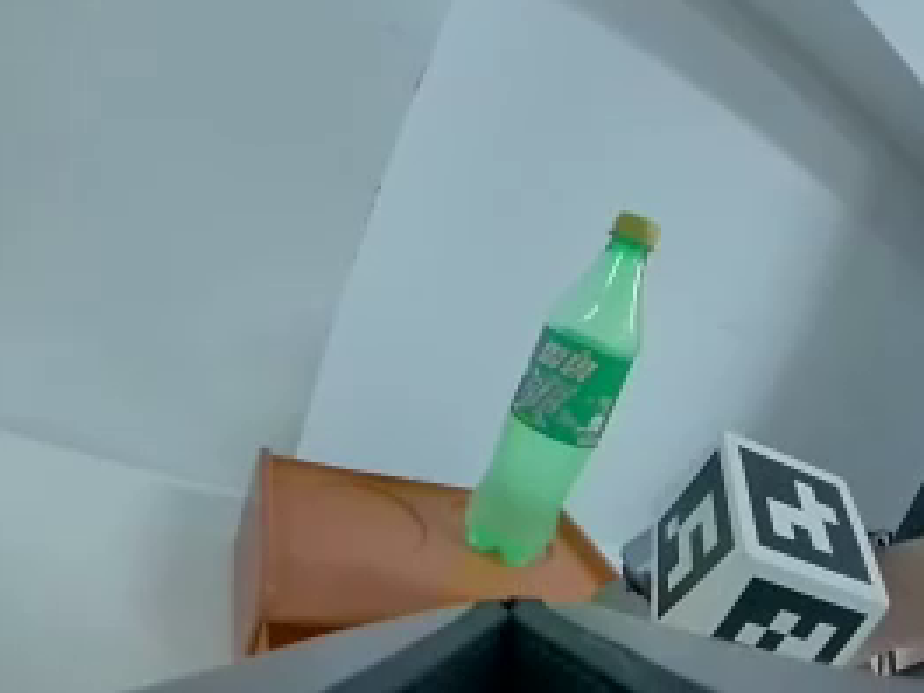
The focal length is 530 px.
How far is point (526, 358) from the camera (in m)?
0.684
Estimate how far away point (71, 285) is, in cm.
32.2
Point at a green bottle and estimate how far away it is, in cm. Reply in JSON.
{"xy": [582, 358], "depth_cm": 30.5}
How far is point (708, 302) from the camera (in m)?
0.759
